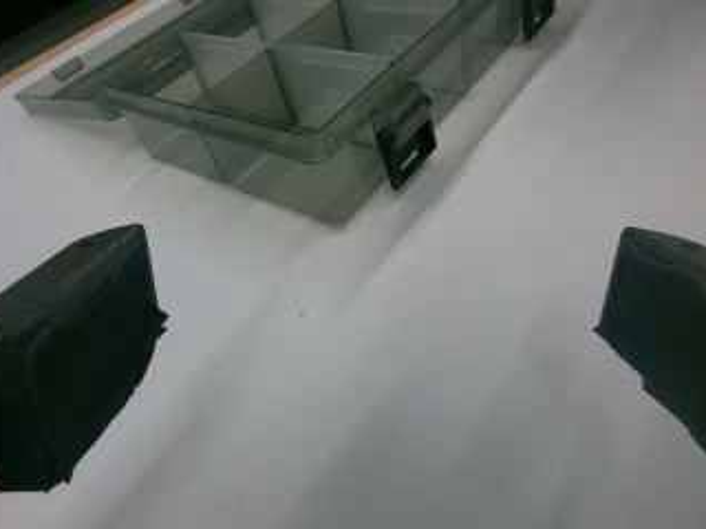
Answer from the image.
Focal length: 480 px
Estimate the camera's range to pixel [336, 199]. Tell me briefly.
Along the camera's viewing axis, pixel [336, 199] is 0.169 m out.
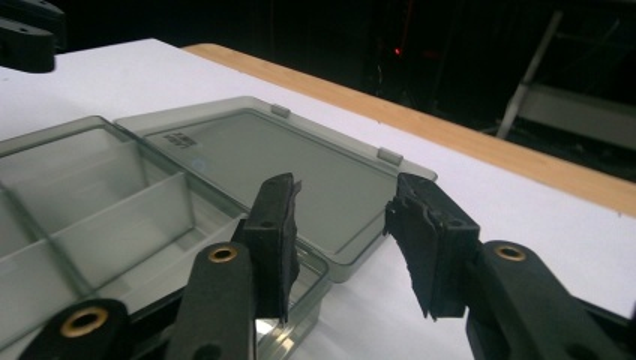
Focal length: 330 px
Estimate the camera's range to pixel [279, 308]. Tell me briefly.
Along the camera's viewing axis, pixel [279, 308] is 0.075 m out.
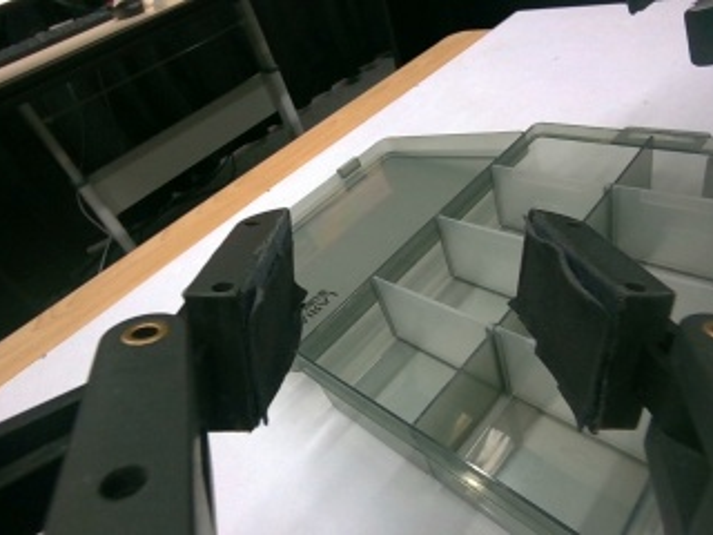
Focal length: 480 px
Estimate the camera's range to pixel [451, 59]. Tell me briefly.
Along the camera's viewing axis, pixel [451, 59] is 0.578 m out.
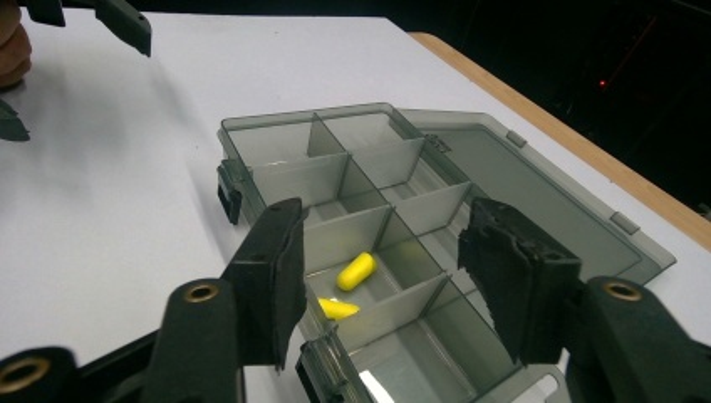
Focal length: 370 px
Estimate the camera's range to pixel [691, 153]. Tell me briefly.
Along the camera's viewing axis, pixel [691, 153] is 1.492 m out.
